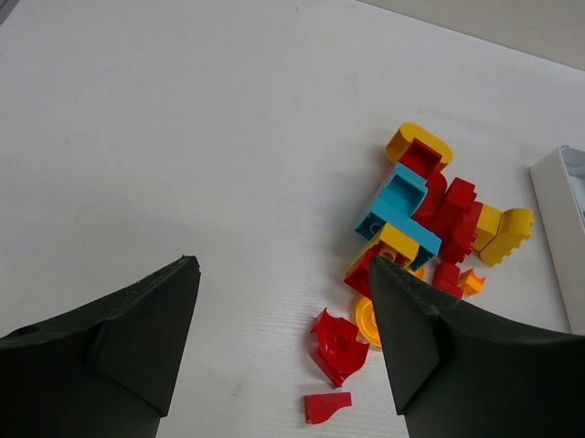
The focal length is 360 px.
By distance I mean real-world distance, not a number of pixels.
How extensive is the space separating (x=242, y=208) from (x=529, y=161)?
0.378m

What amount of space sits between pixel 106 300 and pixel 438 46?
22.60 inches

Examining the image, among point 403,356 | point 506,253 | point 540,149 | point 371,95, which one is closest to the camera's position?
point 403,356

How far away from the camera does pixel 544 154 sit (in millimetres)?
468

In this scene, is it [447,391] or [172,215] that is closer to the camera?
[447,391]

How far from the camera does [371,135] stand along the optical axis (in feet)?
1.336

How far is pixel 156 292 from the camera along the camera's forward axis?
0.107m

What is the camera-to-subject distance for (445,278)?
32.8 cm

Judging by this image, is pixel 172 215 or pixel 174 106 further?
pixel 174 106

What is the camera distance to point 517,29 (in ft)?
1.778

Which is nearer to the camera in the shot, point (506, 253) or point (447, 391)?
point (447, 391)

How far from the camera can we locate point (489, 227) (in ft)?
1.095

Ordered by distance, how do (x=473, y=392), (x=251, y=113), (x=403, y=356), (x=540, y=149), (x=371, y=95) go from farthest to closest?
(x=540, y=149) > (x=371, y=95) > (x=251, y=113) > (x=403, y=356) > (x=473, y=392)

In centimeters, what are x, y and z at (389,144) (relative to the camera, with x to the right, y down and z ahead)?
(10.0, -8.4, 37.9)

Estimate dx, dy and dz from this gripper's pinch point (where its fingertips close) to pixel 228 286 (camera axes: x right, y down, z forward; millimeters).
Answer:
(-48, 35, 142)

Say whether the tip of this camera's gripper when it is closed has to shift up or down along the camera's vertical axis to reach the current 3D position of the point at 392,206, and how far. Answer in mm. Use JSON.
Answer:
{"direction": "up", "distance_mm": 30}

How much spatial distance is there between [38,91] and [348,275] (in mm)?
329

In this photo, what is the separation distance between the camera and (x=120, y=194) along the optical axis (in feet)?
0.998

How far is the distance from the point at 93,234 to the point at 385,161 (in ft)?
0.964

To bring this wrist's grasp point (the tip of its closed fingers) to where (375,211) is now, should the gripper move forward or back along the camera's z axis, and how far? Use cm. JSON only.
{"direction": "forward", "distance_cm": 13.6}

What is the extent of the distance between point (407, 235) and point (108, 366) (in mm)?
240

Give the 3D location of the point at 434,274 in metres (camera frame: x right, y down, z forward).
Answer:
(0.133, 0.048, 0.341)

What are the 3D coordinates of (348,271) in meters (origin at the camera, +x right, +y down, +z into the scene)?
(0.045, 0.040, 0.303)

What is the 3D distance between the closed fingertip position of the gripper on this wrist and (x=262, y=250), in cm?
16.5

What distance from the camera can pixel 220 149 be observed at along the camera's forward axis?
35.0 centimetres

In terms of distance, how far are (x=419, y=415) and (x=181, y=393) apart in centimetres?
20.7

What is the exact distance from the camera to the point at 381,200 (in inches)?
11.57
